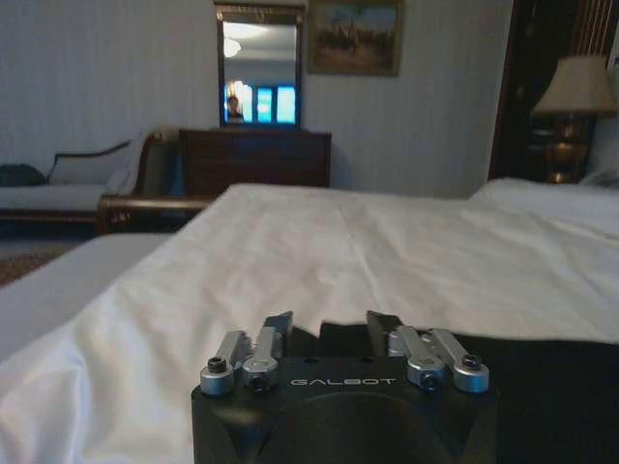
what's the real distance the black fabric seen at (542, 378) to point (540, 266)
(Unit: cm)
Answer:
41
Judging from the image, how far is point (600, 32) from point (126, 435) in cm?
Answer:
312
Work out how far point (236, 193) is from point (593, 449). (Unit: cm)
Answer:
129
Distance between point (93, 158) and point (424, 72) please
(Unit: cm)
Answer:
298
Estimate how far from the lens the black fabric seen at (542, 378) is. (Unit: cm)
Answer:
33
please estimate depth for point (593, 449)
(Unit: cm)
Answer:
25
